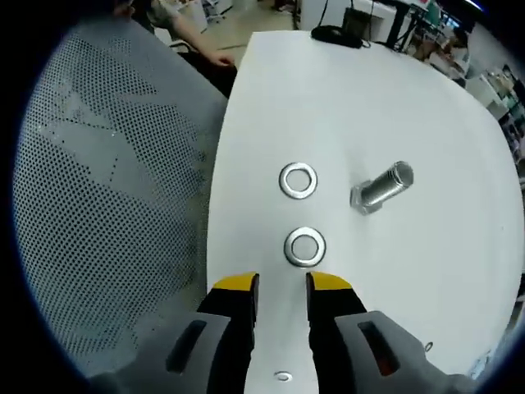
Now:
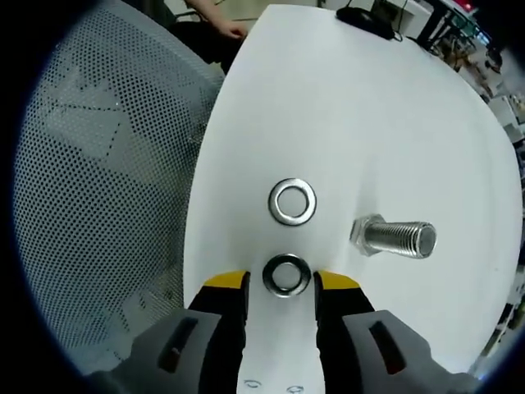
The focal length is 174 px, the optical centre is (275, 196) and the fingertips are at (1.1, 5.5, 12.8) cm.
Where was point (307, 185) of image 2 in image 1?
[307, 166]
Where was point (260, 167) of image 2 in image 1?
[268, 156]
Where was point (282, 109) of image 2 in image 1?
[279, 113]
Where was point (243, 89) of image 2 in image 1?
[246, 102]
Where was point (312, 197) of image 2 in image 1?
[313, 174]
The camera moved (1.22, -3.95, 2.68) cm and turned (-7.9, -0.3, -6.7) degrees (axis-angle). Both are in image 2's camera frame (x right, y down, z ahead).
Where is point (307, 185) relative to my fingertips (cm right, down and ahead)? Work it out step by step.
In image 1: (307, 166)
Lens distortion: small
Without the rotation = (307, 166) rotated by (7.9, 0.3, 6.7) degrees = (314, 145)
Parallax in y = 145 - 185 = -40 px
Pixels from centre = 145 - 196 = -51 px
Depth = (focal length * move down - pixels from centre * move ahead) / parallax = (174 * (-3.95) - (-51) * 2.68) / (-40) = (-687.3 - (-136.68)) / (-40) = -550.62 / (-40) = 13.8 cm
Right of the camera = (x - centre x) * depth / focal length = (307 - 275) * 13.8 / 174 = 2.5 cm
Down from the camera = (y - centre y) * depth / focal length = (185 - 196) * 13.8 / 174 = -0.9 cm
Offset = (right, down, depth) - fingertips = (2.5, -0.9, 13.8) - (1.1, 5.5, 12.8) = (1.4, -6.4, 1.0) cm
Between the fingers? no
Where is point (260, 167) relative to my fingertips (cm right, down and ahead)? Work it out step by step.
In image 1: (268, 156)
Lens distortion: small
Without the rotation = (268, 156) rotated by (7.9, 0.3, 6.7) degrees = (275, 129)
Parallax in y = 129 - 167 = -38 px
Pixels from centre = 129 - 196 = -67 px
Depth = (focal length * move down - pixels from centre * move ahead) / parallax = (174 * (-3.95) - (-67) * 2.68) / (-38) = (-687.3 - (-179.56)) / (-38) = -507.74 / (-38) = 13.4 cm
Right of the camera = (x - centre x) * depth / focal length = (260 - 275) * 13.4 / 174 = -1.2 cm
Down from the camera = (y - centre y) * depth / focal length = (167 - 196) * 13.4 / 174 = -2.2 cm
Offset = (right, down, depth) - fingertips = (-1.2, -2.2, 13.4) - (1.1, 5.5, 12.8) = (-2.3, -7.7, 0.6) cm
Between the fingers? no
